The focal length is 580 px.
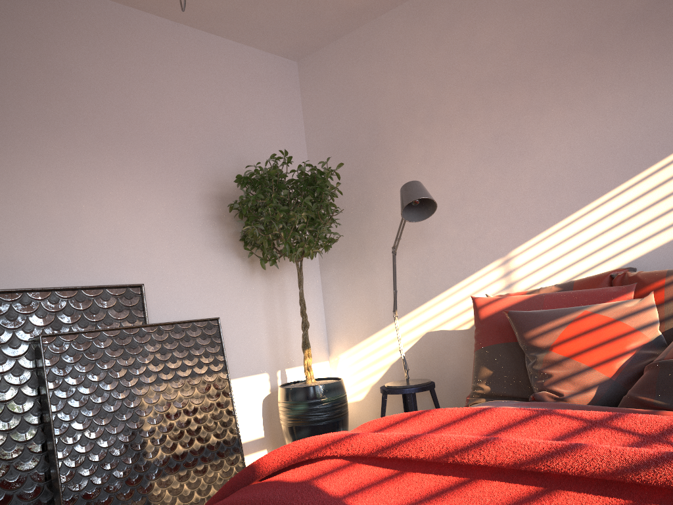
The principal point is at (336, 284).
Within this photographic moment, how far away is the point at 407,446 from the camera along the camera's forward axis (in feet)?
4.56

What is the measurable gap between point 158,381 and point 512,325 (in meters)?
1.85

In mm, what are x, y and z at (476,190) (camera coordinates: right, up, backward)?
(837, 562, -3472)

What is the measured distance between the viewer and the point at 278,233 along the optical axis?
348cm

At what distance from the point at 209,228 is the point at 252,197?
1.48 ft

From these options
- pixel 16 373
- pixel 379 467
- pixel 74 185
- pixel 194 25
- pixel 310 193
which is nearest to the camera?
pixel 379 467

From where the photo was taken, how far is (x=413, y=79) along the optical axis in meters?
3.75

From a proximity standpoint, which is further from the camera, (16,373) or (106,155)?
(106,155)

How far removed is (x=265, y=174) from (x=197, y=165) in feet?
1.74

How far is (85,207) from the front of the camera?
314 centimetres

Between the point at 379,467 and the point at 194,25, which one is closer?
the point at 379,467

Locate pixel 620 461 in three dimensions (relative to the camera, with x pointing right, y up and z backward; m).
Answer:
(0.52, -0.33, -1.08)

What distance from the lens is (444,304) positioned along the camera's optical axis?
3.66 metres

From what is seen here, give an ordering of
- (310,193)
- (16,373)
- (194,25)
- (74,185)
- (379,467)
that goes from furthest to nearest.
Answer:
(194,25) → (310,193) → (74,185) → (16,373) → (379,467)

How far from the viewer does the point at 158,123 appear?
3525 mm

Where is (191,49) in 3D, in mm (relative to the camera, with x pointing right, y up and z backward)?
(-938, 1519, -3766)

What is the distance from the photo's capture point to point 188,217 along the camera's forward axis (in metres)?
3.61

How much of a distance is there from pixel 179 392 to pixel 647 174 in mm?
2653

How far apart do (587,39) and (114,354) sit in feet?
9.60

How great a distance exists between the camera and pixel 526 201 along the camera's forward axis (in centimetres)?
327

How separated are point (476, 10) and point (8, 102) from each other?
262cm

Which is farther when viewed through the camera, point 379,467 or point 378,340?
point 378,340

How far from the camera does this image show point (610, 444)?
4.40 feet
